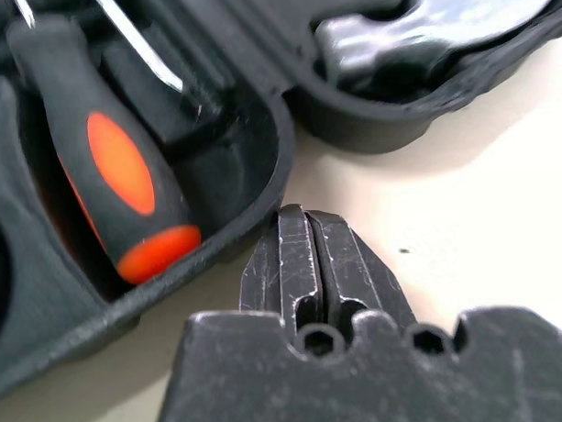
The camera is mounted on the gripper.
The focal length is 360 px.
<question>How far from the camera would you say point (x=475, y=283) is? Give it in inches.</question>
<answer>4.0 in.</answer>
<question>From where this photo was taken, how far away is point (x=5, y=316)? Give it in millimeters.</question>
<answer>84 mm.</answer>
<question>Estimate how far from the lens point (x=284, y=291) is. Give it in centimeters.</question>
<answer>6.5 cm.</answer>
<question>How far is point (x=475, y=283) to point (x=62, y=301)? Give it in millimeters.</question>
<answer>107 mm.</answer>
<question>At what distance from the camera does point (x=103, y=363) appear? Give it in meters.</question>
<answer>0.095 m.</answer>
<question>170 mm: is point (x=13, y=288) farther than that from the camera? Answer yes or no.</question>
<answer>No.</answer>
